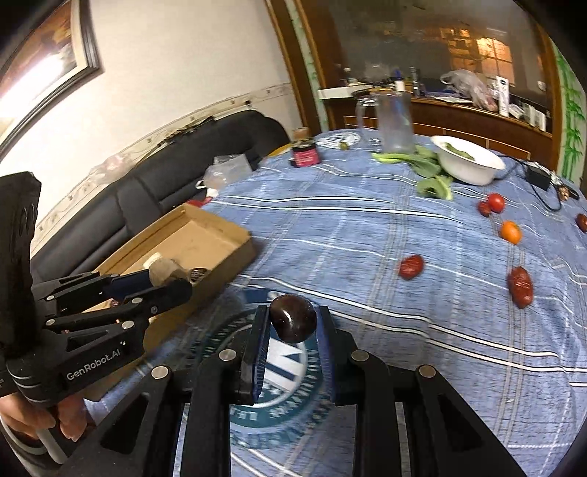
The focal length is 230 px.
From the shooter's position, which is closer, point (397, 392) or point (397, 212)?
point (397, 392)

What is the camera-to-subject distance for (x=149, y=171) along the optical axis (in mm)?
926

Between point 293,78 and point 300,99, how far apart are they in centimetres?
16.3

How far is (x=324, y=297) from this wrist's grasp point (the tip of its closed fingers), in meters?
0.094

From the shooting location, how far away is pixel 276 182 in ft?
1.256

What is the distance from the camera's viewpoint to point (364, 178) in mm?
375

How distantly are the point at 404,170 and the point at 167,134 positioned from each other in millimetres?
1289

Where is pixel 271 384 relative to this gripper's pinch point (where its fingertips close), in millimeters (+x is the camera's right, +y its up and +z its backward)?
(-16, -71, -33)

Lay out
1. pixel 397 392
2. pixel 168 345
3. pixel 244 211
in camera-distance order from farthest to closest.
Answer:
pixel 244 211
pixel 168 345
pixel 397 392

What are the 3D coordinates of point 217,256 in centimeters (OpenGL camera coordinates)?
(-10.0, -0.5, -30.1)

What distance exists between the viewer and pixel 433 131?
70.8 centimetres

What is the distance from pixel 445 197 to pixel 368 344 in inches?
10.34

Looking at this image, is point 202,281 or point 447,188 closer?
point 202,281

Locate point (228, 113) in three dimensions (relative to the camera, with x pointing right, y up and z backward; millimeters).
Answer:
(-404, 910, -1227)

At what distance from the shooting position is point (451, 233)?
0.211 meters

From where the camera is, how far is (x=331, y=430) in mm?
123

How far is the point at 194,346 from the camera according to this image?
8.01 inches

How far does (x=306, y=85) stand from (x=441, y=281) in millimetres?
1541

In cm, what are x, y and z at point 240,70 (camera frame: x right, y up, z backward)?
(-34.0, 124.9, -113.5)

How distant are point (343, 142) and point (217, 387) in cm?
57.2

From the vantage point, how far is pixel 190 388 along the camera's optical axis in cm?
6.3

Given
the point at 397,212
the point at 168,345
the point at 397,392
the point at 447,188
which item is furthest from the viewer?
the point at 447,188

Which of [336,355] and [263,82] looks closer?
[336,355]

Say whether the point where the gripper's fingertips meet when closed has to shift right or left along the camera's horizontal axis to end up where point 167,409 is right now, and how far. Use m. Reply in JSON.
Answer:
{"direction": "left", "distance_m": 0.042}

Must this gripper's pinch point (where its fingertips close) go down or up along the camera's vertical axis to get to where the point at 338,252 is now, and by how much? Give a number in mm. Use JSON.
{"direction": "up", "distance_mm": 37}

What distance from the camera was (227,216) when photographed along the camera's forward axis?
390 mm

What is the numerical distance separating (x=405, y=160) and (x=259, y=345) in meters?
0.446
